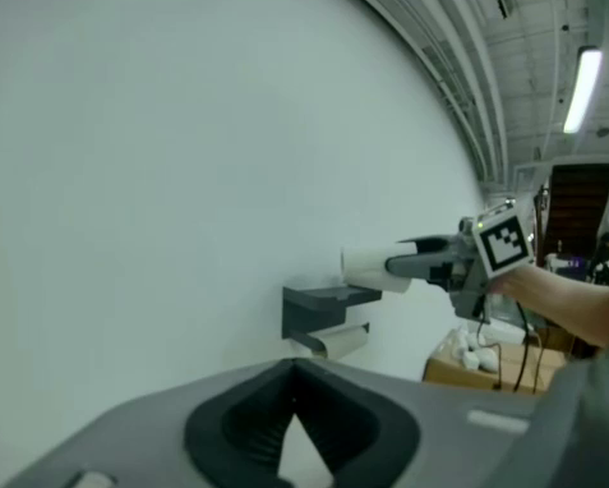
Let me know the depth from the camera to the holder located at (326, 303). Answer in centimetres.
~25.3 cm.
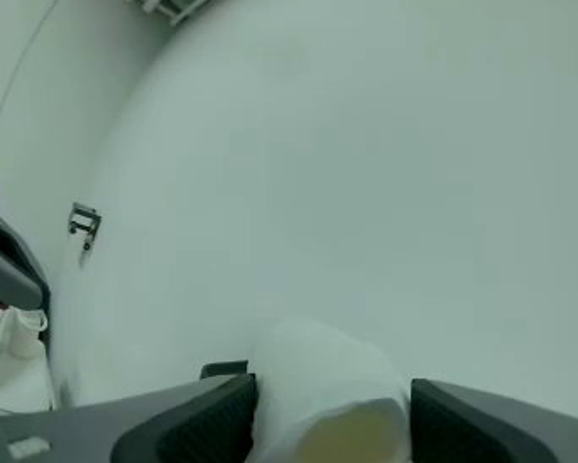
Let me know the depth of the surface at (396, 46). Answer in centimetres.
~29.1 cm.
